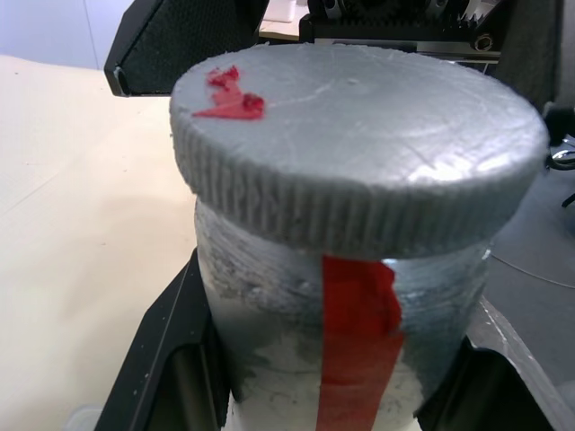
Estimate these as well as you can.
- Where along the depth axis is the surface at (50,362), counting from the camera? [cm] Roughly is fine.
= 19
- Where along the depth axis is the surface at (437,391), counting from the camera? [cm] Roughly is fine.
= 6
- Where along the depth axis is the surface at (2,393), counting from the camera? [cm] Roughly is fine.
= 18
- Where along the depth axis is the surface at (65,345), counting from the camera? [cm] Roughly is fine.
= 20
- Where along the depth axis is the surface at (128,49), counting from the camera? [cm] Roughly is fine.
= 6
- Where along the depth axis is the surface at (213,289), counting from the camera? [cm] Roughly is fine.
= 6
